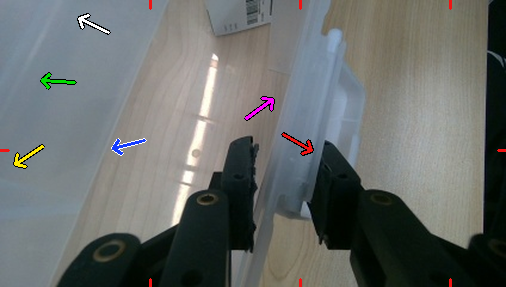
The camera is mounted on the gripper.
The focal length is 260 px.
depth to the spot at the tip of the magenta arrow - 188 millimetres.
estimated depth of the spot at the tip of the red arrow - 81 millimetres.
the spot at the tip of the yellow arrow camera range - 176 millimetres.
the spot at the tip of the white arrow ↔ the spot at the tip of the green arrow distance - 56 millimetres.
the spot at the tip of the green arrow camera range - 191 millimetres.
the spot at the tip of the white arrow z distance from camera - 201 millimetres.
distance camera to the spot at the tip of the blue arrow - 181 millimetres.
